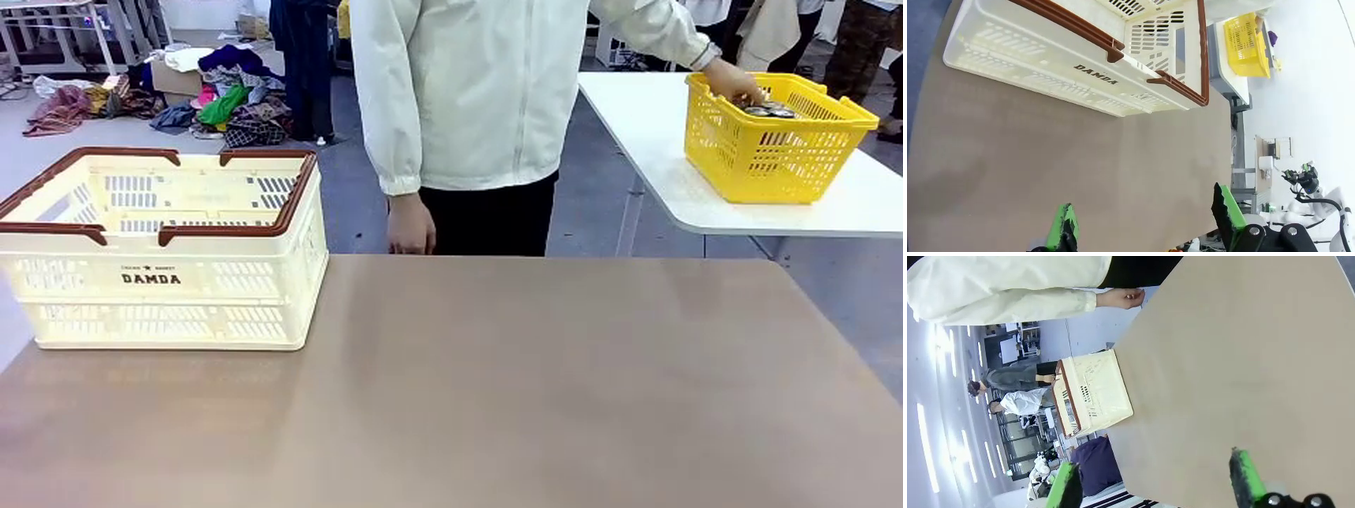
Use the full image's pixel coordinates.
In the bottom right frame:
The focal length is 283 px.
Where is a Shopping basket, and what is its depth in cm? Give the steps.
Pixel: (1093, 392)
Edges: (1078, 356), (1101, 428)
Span in the image = sqrt((1101 - 1078)**2 + (428 - 356)**2) = 76 px
Real span ~ 26.2 cm
Distance from the camera = focal length * real span / span in the image = 283 * 26.2 / 76 = 97.6 cm
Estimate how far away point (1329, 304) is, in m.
0.336
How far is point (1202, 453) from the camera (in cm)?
68.4
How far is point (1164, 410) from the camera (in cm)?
80.4
